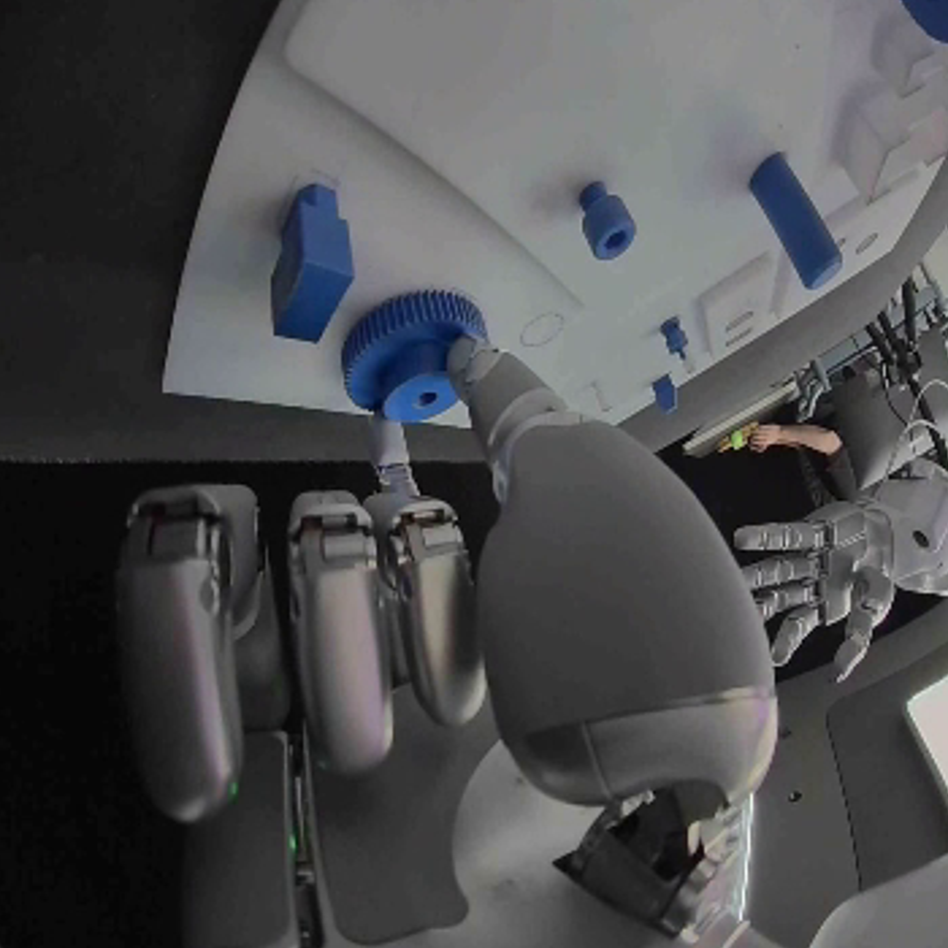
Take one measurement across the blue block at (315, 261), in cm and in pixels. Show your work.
Real size ~ 3.1 cm
Opposite edges: (299, 341), (331, 187)
Size in pixels = sqrt((331 - 299)**2 + (341 - 187)**2) = 157 px
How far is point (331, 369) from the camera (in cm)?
13.5
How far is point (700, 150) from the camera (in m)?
0.08
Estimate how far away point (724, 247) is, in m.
0.15
